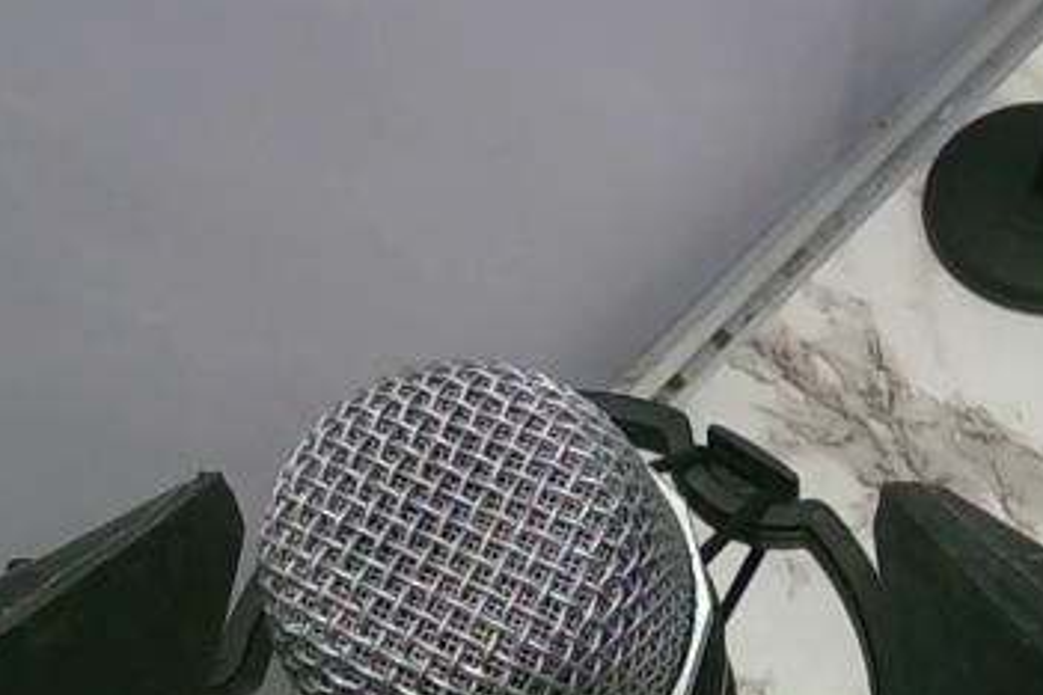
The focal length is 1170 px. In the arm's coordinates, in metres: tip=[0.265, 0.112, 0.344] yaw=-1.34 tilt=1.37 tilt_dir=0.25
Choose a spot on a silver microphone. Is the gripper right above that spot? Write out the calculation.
Silver microphone: at (476, 568)
Spot straight below the gripper: (564, 514)
Offset right in the image ≈ -0.002 m
Offset up in the image ≈ -0.019 m
Image right, in the arm's axes = (cos(yaw), sin(yaw)) = (cos(-1.34), sin(-1.34)) = (0.229, -0.973)
Image up, in the arm's axes = (-sin(yaw), cos(yaw)) = (0.973, 0.229)
Move = offset right × image right + offset up × image up = -0.002 × (0.229, -0.973) + (-0.019) × (0.973, 0.229) = (-0.019, -0.002) m
New position = tip + move = (0.265, 0.112) + (-0.019, -0.002) = (0.246, 0.110) m
Length of the move = √((-0.019)² + (-0.002)²) = 0.019 m
Lined up (within 0.02 m)? 0.019 < 0.02, so yes
